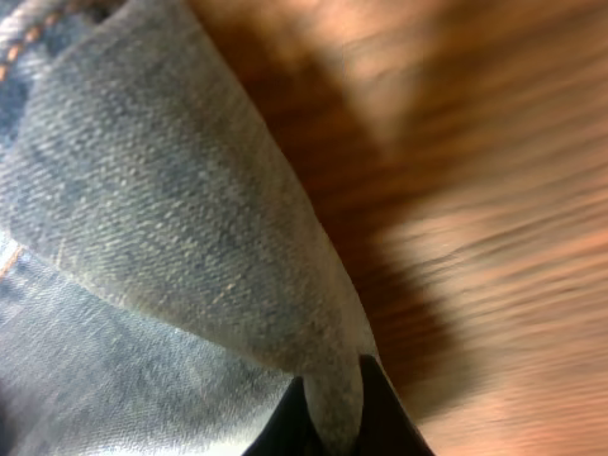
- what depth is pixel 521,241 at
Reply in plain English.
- Seen from the camera, pixel 521,241 lies at a depth of 0.088 metres.
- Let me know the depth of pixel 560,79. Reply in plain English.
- Along the camera's viewing axis, pixel 560,79 is 0.071 metres out.
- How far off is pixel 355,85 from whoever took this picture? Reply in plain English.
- The depth at pixel 355,85 is 0.082 metres.
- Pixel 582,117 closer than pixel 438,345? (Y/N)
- Y.
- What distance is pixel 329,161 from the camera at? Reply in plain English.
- The range from the camera to pixel 329,161 is 0.092 metres.
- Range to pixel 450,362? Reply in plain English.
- The camera's distance to pixel 450,362 comes out to 0.112 metres.
